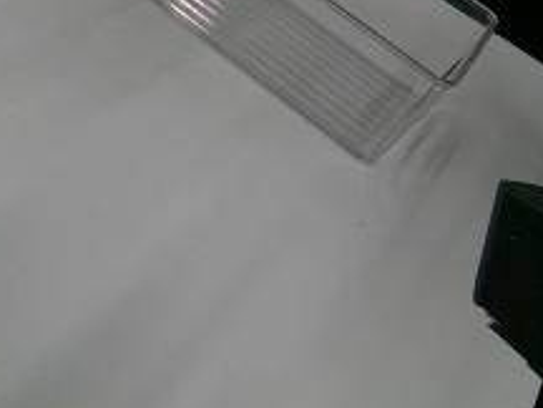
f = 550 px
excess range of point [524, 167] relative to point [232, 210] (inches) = 5
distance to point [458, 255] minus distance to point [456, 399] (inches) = 2
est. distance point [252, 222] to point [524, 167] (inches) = 9
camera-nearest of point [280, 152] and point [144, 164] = point [144, 164]
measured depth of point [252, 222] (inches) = 12
